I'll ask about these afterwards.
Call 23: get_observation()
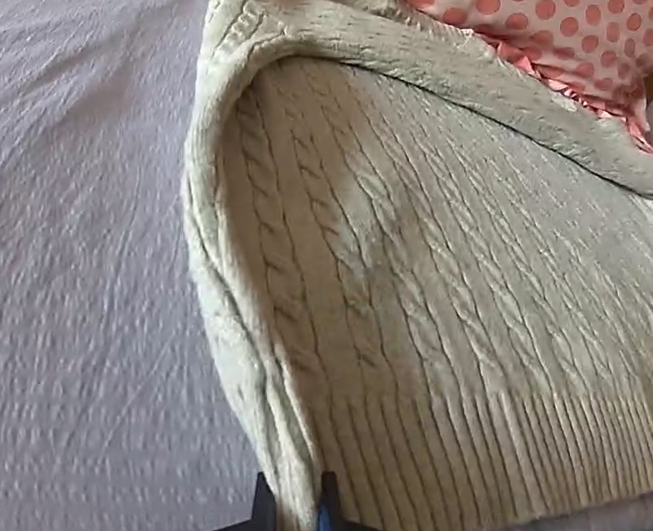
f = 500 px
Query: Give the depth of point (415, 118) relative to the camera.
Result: About 12.0 inches.
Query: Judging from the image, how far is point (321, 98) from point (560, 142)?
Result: About 9.1 inches.
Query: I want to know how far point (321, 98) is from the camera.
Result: About 10.7 inches.
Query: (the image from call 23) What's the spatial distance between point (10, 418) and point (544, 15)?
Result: About 24.8 inches.
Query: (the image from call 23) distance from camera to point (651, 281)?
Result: About 12.8 inches.
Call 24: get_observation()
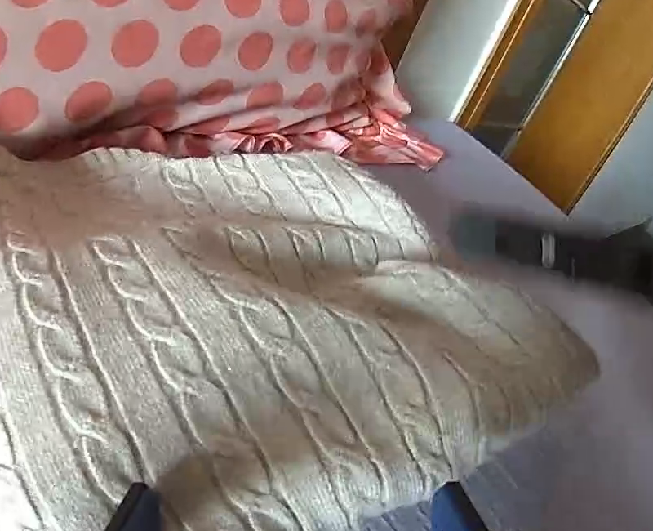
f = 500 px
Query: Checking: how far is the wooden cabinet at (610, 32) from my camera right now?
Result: About 55.0 inches.
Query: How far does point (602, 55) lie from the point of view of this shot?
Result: About 56.5 inches.
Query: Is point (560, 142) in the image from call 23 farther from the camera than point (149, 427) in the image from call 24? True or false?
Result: True.
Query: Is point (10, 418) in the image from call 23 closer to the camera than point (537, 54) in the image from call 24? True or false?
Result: True.
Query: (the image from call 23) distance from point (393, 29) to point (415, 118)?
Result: About 4.8 inches.
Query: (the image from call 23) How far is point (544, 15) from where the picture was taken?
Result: About 20.0 inches.
